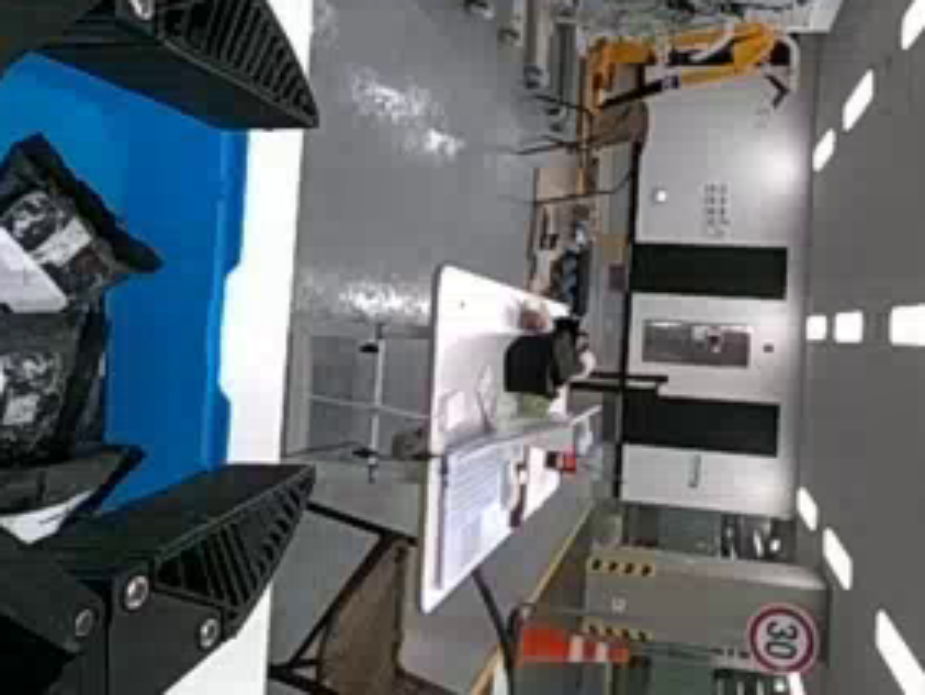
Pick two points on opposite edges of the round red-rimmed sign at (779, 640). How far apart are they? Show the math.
Physical size: about 45.4 cm
Opposite edges: (748, 640), (818, 640)
Size in pixels = 818 - 748 = 70 px
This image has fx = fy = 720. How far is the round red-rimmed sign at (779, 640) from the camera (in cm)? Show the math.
Depth = focal length * physical size / size in pixels = 720 * 45.4 / 70 = 467.0 cm
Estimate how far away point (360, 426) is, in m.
2.372
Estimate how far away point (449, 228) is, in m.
3.357
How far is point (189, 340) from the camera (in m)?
0.445
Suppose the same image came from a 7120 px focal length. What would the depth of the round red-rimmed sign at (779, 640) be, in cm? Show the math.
Depth = focal length * physical size / size in pixels = 7120 * 45.4 / 70 = 4617.8 cm
